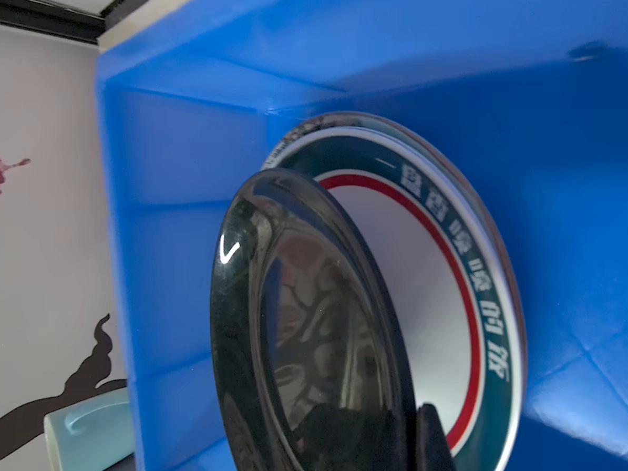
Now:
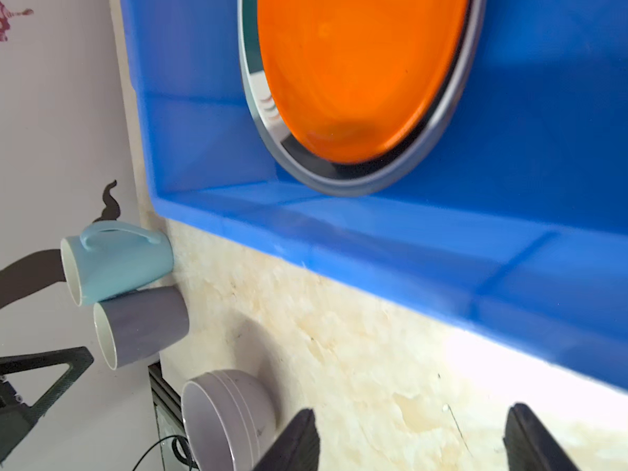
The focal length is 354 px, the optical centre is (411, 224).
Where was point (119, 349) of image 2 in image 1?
out of view
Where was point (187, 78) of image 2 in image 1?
[182, 343]
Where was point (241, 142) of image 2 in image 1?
hidden
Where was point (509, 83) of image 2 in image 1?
[548, 440]
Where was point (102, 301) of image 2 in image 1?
out of view
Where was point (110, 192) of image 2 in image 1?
[102, 327]
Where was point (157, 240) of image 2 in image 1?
hidden
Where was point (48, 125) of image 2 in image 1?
[39, 272]
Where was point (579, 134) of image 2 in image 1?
out of view
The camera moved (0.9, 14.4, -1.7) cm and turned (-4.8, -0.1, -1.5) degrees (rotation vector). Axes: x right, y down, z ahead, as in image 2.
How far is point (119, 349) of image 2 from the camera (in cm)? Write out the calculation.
In image 1: out of view, so can't triangulate
Depth by eye ≈ 44.6 cm
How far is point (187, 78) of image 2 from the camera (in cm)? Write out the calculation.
In image 1: (182, 343)
Lens distortion: small, but non-square pixels can throw off triangulation
Depth by eye ≈ 24.9 cm
